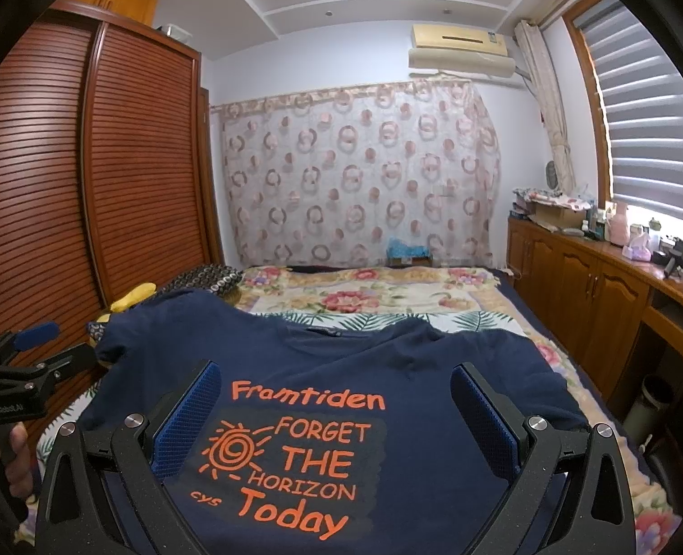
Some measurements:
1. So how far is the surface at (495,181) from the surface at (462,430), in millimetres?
2188 millimetres.
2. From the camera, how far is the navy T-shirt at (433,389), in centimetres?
29.3 centimetres.
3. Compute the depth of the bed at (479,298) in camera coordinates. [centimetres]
114.9 centimetres.
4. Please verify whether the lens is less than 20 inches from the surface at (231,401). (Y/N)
Y.
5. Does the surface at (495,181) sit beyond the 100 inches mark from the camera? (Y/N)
N.
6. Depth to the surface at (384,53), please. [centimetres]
168.2 centimetres.
